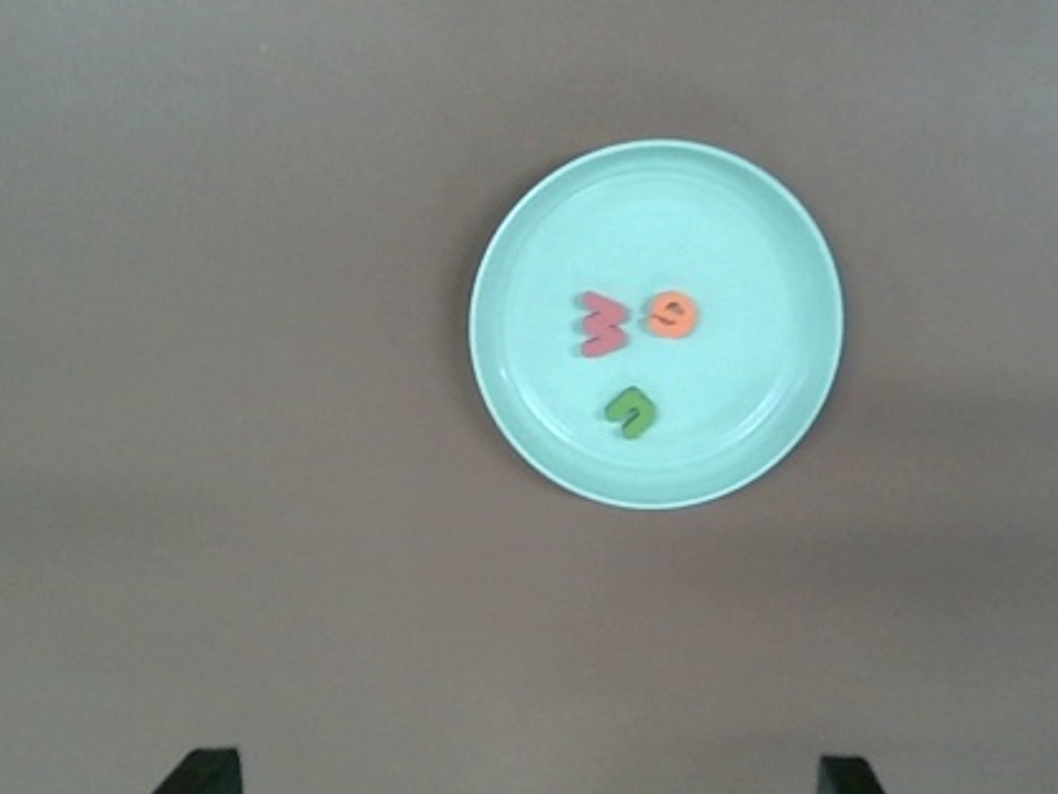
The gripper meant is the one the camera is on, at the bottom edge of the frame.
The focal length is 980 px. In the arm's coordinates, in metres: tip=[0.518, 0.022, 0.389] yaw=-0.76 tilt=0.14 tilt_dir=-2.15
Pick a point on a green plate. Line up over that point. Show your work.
Green plate: at (764, 265)
Spot straight below the gripper: (557, 353)
Error right in the image: about 0.113 m
Error up in the image: about 0.047 m
Image right, in the arm's axes = (cos(yaw), sin(yaw)) = (cos(-0.76), sin(-0.76)) = (0.725, -0.689)
Image up, in the arm's axes = (-sin(yaw), cos(yaw)) = (0.689, 0.725)
Move = error right * image right + error up * image up = 0.113 * (0.725, -0.689) + 0.047 * (0.689, 0.725) = (0.114, -0.044) m
New position = tip + move = (0.518, 0.022) + (0.114, -0.044) = (0.632, -0.022) m
Distance to move = sqrt(0.114^2 + (-0.044)^2) = 0.122 m
Already lined up (within 0.02 m)? 0.122 >= 0.02, so no
